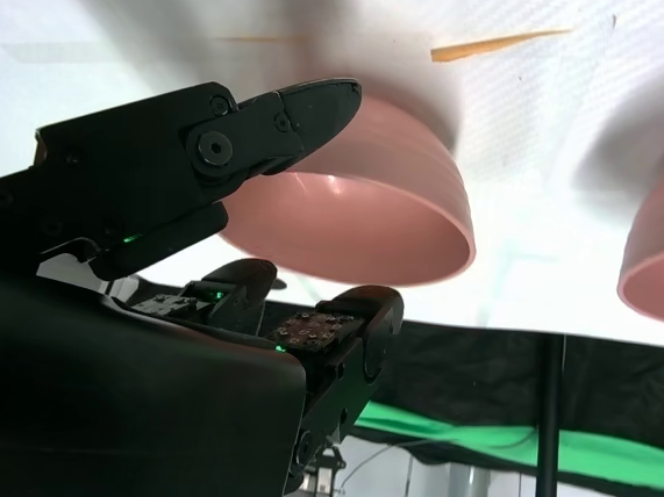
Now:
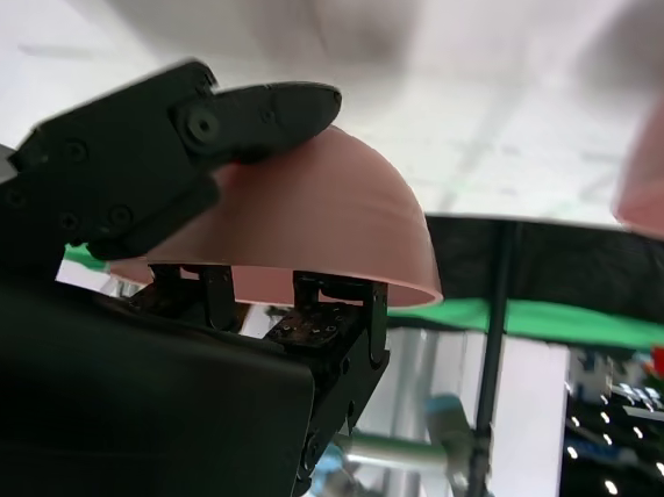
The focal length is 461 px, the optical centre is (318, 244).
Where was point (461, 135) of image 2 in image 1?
[491, 242]
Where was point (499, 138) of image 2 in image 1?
[526, 246]
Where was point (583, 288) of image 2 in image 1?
[641, 420]
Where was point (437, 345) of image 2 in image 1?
[487, 490]
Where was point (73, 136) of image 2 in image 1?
on the gripper
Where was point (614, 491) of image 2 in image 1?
out of view
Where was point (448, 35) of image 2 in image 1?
[472, 154]
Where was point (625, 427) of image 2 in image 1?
out of view
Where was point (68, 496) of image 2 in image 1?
on the gripper
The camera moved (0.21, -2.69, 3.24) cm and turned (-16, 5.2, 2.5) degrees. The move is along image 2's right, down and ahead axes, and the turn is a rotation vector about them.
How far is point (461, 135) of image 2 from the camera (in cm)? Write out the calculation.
In image 1: (491, 242)
Lens distortion: small
With the camera's turn undone = (491, 242) rotated by (16, -5.2, -2.5) degrees = (448, 105)
Disparity in y = 105 − 135 = -30 px
Pixels from centre = 105 − 244 = -139 px
Depth = (focal length × move down − pixels from centre × move ahead) ÷ disparity = (461 × (-2.69) − (-139) × 3.24) ÷ (-30) = (-1240.09 − (-450.36)) ÷ (-30) = -789.73 ÷ (-30) = 26.3 cm
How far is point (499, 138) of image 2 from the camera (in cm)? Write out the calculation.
In image 1: (526, 246)
Lens distortion: small
With the camera's turn undone = (526, 246) rotated by (16, -5.2, -2.5) degrees = (482, 108)
Disparity in y = 108 − 138 = -30 px
Pixels from centre = 108 − 244 = -136 px
Depth = (focal length × move down − pixels from centre × move ahead) ÷ disparity = (461 × (-2.69) − (-136) × 3.24) ÷ (-30) = (-1240.09 − (-440.64)) ÷ (-30) = -799.45 ÷ (-30) = 26.6 cm
